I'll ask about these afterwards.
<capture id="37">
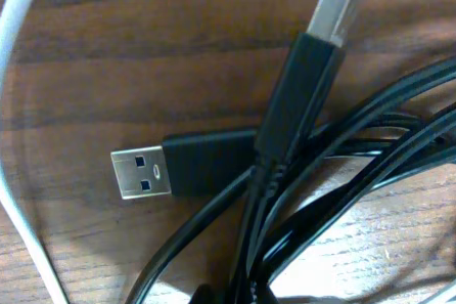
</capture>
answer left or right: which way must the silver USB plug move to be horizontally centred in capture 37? right
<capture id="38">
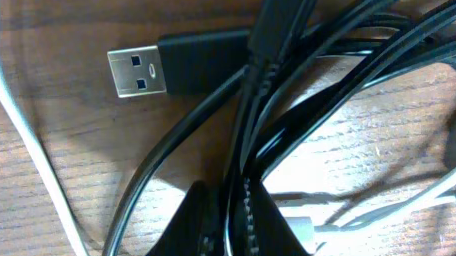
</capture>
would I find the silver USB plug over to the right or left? left
